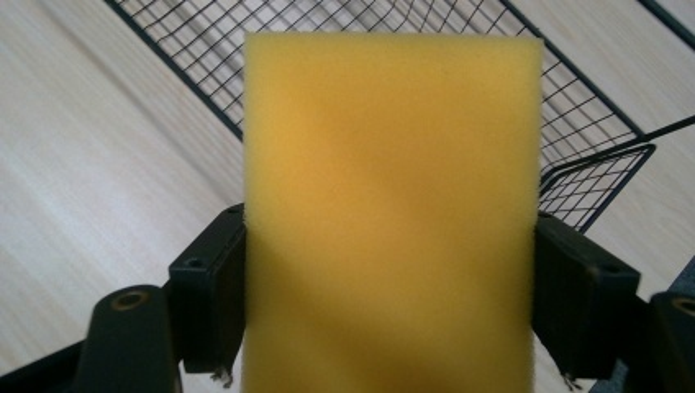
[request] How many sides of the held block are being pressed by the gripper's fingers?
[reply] two sides
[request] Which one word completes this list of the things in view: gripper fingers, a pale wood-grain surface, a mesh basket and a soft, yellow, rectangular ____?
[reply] sponge
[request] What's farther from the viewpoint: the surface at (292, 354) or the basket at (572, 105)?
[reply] basket at (572, 105)
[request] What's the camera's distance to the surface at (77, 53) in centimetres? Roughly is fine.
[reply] 24
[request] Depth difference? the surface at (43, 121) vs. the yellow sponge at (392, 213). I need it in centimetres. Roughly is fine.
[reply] 15
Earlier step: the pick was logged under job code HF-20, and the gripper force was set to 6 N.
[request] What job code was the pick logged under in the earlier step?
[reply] HF-20
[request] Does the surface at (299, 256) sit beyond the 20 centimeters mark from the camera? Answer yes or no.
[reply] no
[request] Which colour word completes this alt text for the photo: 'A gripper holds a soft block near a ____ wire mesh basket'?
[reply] black
